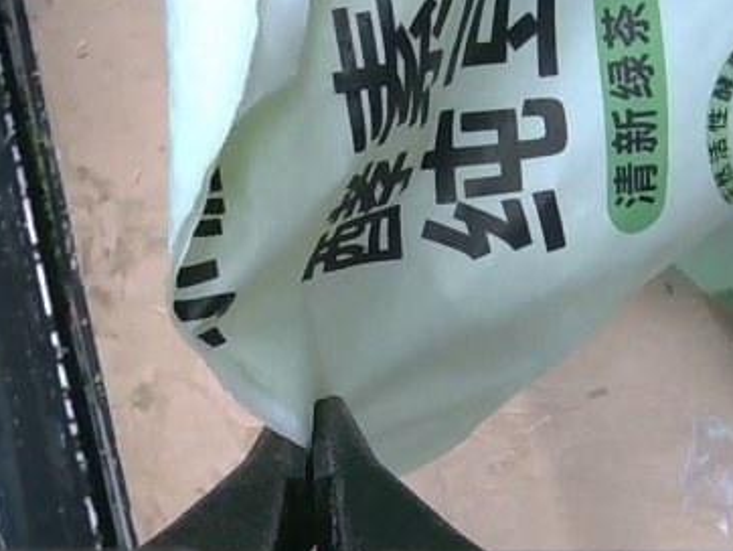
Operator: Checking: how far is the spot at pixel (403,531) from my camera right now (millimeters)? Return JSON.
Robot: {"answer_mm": 84}
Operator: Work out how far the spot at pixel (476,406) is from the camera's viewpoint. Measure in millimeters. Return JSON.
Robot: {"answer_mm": 161}
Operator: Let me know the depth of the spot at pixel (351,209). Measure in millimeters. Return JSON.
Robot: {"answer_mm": 130}
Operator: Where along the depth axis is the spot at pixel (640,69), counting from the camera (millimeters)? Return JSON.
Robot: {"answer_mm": 147}
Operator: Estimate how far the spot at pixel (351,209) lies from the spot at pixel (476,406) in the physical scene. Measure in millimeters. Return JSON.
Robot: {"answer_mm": 54}
